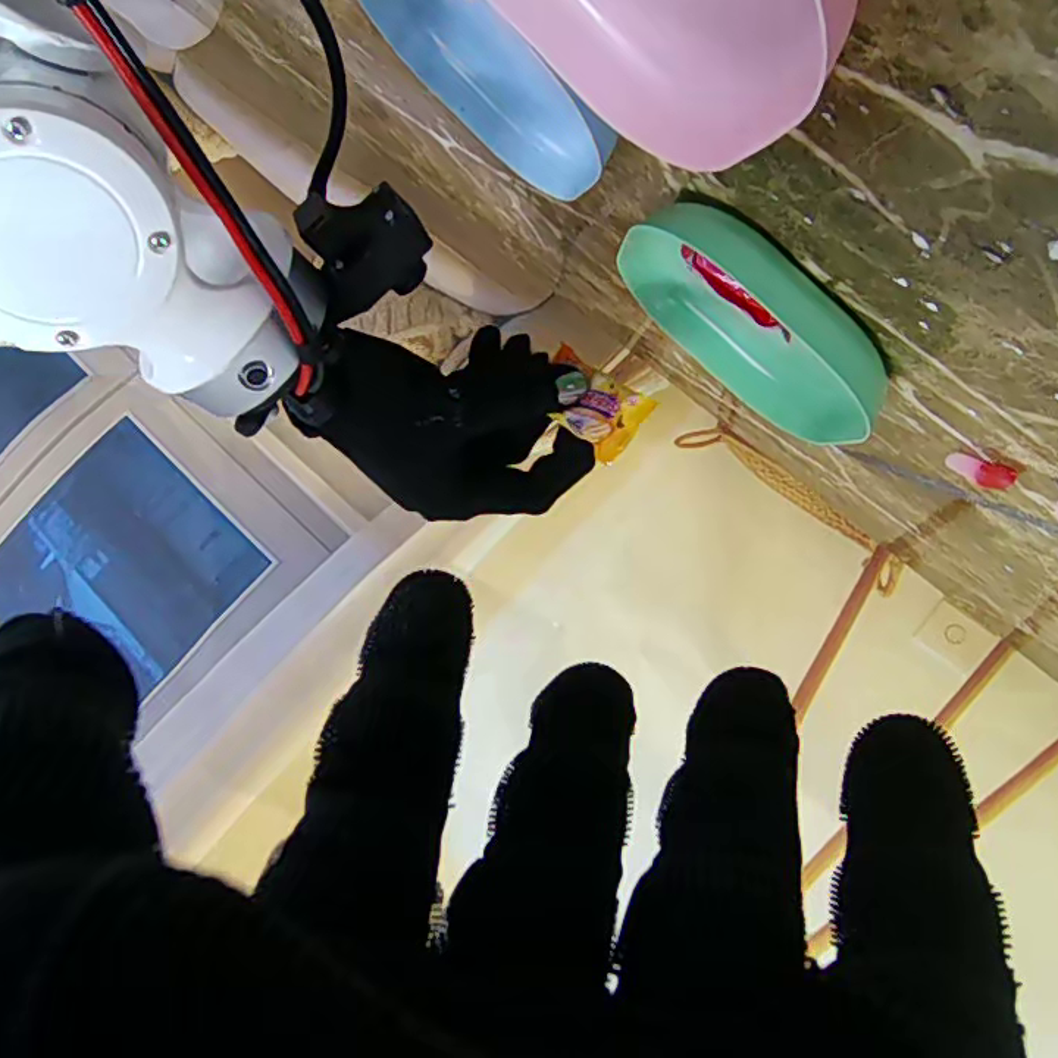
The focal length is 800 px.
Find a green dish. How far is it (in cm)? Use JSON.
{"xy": [775, 357], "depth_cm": 34.3}
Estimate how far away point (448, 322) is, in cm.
69.0
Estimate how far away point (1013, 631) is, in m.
0.494
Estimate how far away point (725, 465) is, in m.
0.586
